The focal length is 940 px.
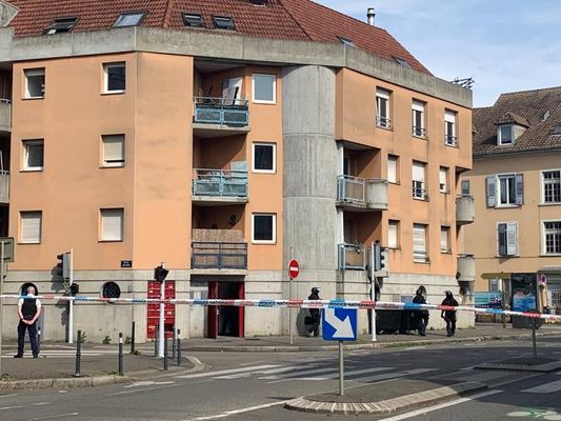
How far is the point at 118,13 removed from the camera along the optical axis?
36.2m

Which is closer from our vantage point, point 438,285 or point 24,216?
point 24,216

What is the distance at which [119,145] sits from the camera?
33.8 m

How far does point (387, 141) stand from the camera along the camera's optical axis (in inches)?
1529

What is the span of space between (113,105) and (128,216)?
162 inches

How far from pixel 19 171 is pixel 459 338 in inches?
678

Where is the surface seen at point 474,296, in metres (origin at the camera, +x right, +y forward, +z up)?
(10.40, 50.16, -4.61)

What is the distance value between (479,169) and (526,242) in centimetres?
570

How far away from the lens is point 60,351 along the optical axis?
2726cm

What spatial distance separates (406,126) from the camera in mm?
40143

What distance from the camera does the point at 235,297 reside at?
115ft

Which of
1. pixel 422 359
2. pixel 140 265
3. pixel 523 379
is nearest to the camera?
pixel 523 379

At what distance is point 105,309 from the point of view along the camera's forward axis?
32.7m

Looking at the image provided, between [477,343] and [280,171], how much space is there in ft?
32.2

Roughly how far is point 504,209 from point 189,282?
102 feet

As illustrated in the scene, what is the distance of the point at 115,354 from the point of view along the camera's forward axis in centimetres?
2526

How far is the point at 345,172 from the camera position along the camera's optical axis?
127 ft

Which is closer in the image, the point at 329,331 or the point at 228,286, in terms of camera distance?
the point at 329,331

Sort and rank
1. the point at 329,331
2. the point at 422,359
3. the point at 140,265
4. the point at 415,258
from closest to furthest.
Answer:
the point at 329,331 → the point at 422,359 → the point at 140,265 → the point at 415,258

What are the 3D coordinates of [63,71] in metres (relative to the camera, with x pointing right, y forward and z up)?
(-7.95, 34.38, 5.11)

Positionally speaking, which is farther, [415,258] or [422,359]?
[415,258]

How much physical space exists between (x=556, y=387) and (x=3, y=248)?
33.6 ft

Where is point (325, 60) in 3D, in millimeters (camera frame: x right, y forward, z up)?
(1727, 35705, 5724)
